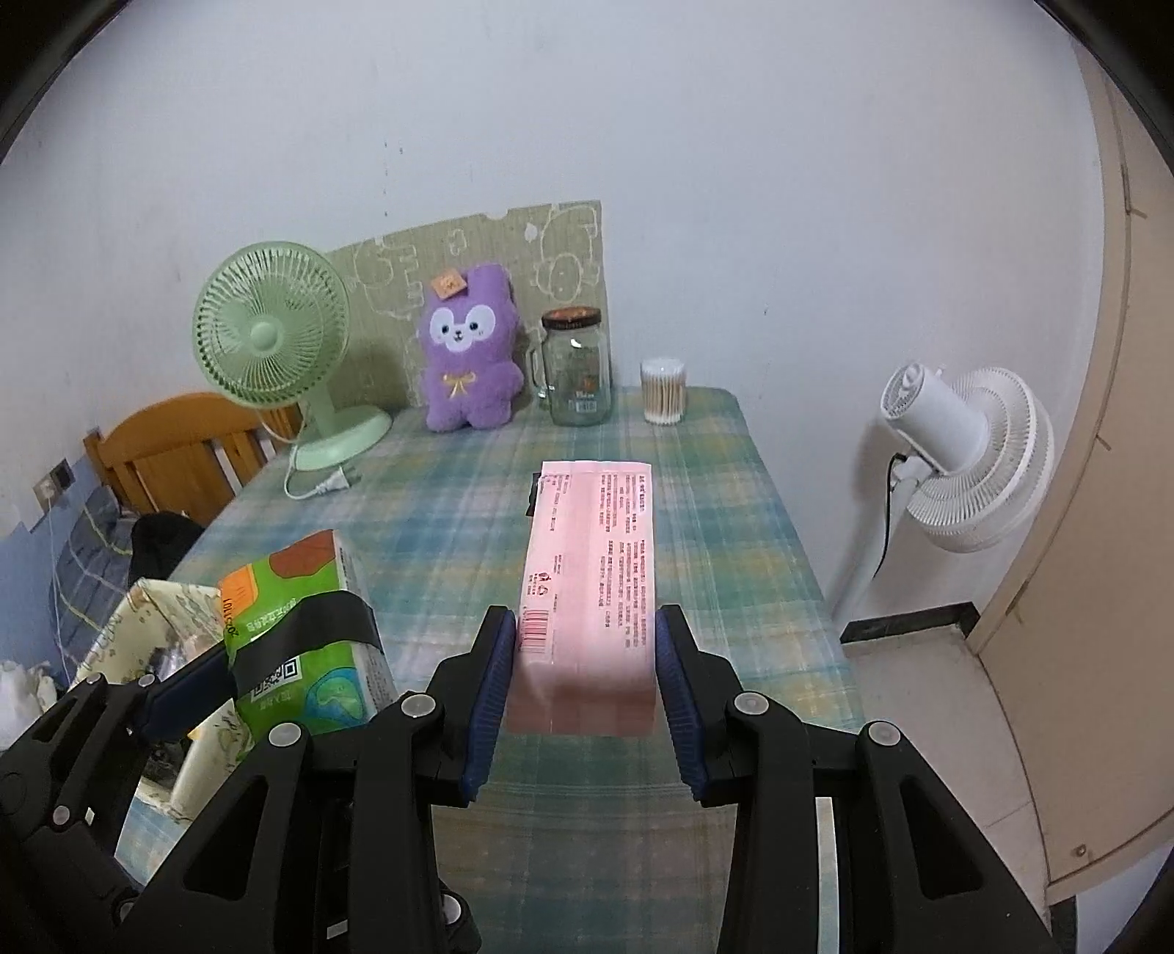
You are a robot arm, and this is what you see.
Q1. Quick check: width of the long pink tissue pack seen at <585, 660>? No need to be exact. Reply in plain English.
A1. Approximately 0.04 m.

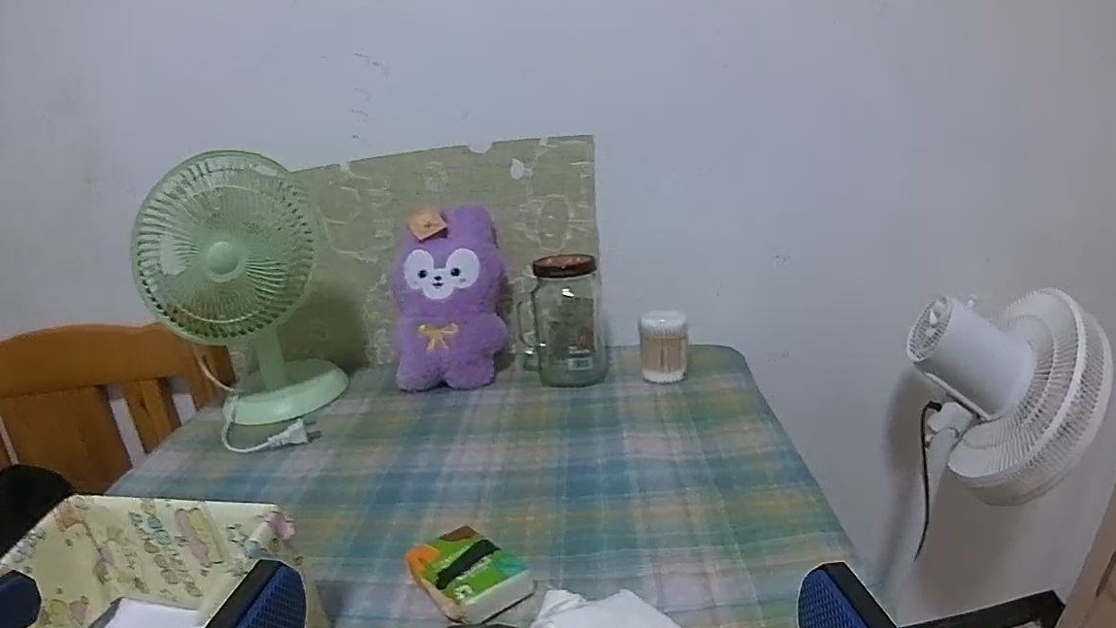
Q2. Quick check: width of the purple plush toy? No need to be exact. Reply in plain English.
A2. Approximately 0.12 m.

